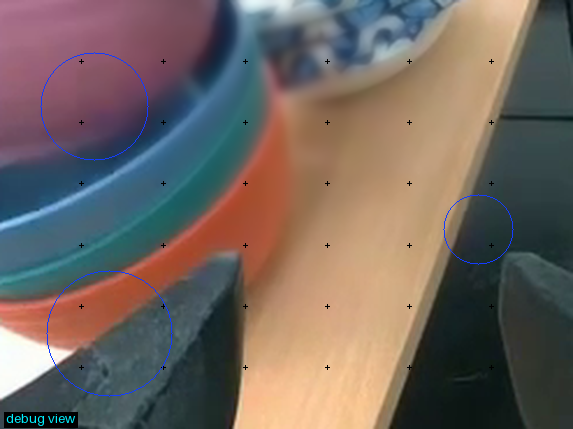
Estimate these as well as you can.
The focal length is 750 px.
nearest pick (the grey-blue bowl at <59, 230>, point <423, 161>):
The grey-blue bowl at <59, 230>.
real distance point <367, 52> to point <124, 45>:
14.0 centimeters.
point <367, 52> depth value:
31.7 centimeters.
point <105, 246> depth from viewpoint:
22.7 centimeters.
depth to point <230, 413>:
9.8 centimeters.
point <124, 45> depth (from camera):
20.4 centimeters.
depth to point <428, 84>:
36.0 centimeters.
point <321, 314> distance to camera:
28.9 centimeters.
